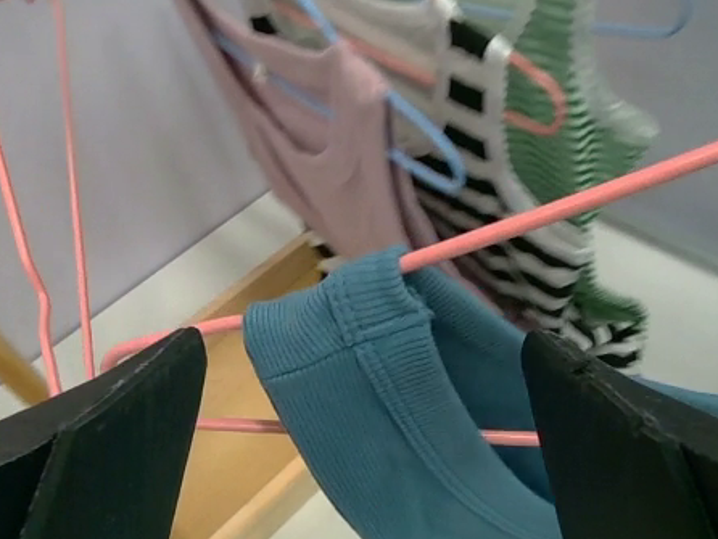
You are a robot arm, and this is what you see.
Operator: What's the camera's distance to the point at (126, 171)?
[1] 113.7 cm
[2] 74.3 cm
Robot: 2
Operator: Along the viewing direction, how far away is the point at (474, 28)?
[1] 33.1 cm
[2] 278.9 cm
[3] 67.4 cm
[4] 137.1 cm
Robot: 1
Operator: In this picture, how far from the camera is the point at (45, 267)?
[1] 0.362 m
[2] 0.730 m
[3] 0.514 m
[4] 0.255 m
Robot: 2
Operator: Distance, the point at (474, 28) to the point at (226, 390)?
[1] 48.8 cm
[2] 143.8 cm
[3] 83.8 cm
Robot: 1
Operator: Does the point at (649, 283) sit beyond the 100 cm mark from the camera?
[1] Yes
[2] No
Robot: 2
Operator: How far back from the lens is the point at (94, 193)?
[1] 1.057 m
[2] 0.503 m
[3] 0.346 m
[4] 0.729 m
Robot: 4
